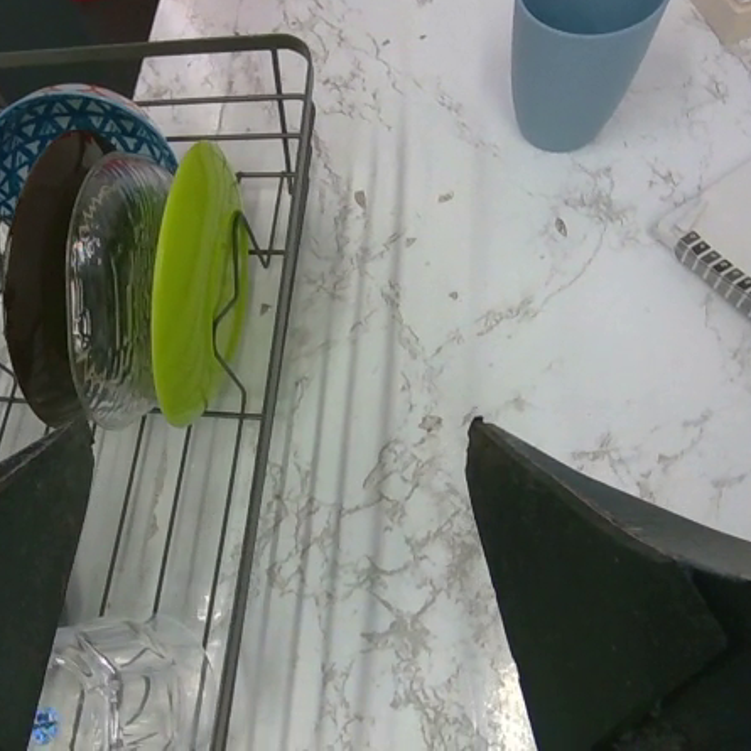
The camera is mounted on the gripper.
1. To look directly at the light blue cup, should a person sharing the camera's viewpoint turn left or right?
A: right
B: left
A
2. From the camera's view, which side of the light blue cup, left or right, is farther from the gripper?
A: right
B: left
A
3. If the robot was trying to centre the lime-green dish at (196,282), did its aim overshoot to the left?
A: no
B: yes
A
